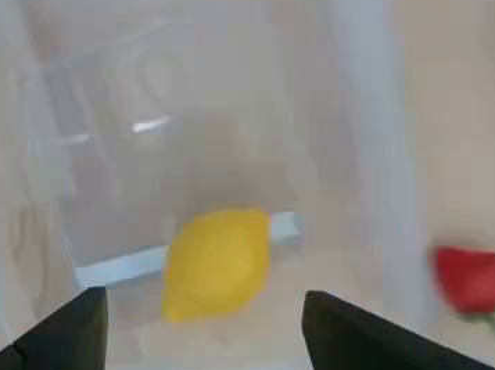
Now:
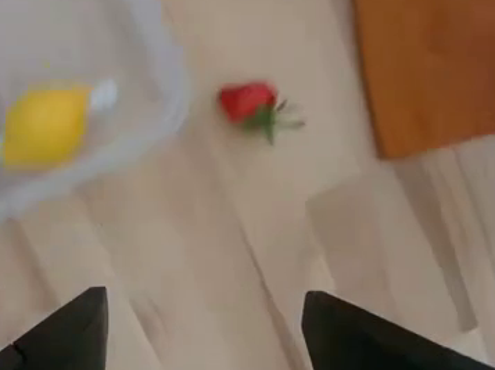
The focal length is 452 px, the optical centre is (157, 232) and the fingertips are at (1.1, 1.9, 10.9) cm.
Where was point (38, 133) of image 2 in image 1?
[209, 284]
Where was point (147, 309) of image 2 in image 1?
out of view
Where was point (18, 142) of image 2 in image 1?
[181, 287]
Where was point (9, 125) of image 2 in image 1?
[173, 260]
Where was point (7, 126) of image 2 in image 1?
[170, 262]
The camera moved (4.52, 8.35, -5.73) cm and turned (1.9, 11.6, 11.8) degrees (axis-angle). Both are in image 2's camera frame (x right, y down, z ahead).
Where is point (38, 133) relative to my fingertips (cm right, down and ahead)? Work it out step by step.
Match in image 1: (209, 284)
Lens distortion: small
Corrected for the turn = (209, 284) rotated by (-1.9, -11.6, -11.8) degrees = (129, 297)
Disparity in y = 297 − 133 = 164 px
Pixels from centre = 297 − 232 = 65 px
Depth = (focal length × move down − pixels from centre × move ahead) / disparity = (452 × 8.35 − 65 × (-5.73)) / 164 = (3774.2 − (-372.45)) / 164 = 4146.65 / 164 = 25.3 cm
Right of the camera = (x − centre x) × depth / focal length = (38 − 157) × 25.3 / 452 = -6.7 cm
Down from the camera = (y − centre y) × depth / focal length = (133 − 232) × 25.3 / 452 = -5.5 cm
From the fingertips = (right, down, depth) − fingertips = (-6.7, -5.5, 25.3) − (1.1, 1.9, 10.9) = (-7.8, -7.4, 14.4) cm
Between the fingers? no
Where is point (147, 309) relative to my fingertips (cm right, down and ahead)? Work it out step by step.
Match in image 1: out of view, so can't triangulate
Estimated depth ≈ 31.6 cm
Right of the camera = (x − centre x) × depth / focal length = (147 − 157) × 31.6 / 452 = -0.7 cm
Down from the camera = (y − centre y) × depth / focal length = (309 − 232) × 31.6 / 452 = 5.4 cm
From the fingertips = (right, down, depth) − fingertips = (-0.7, 5.4, 31.6) − (1.1, 1.9, 10.9) = (-1.8, 3.5, 20.7) cm
Between the fingers? no
